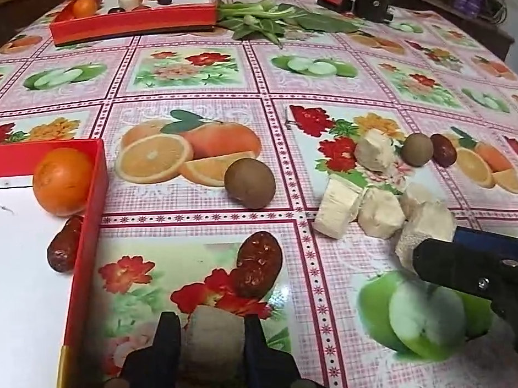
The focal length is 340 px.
Operator: If I'm looking into the lens and want the orange at (154,159) moved next to the date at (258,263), do I move it to my left or right?
Robot: left
Operator: If x runs from the photo's left edge rightward, is the orange at (154,159)'s x minus the date's x positive?
Robot: no
Operator: In a coordinate system for this image where y increases upward, would the date get a higher y value than the orange at (154,159)?
Robot: no
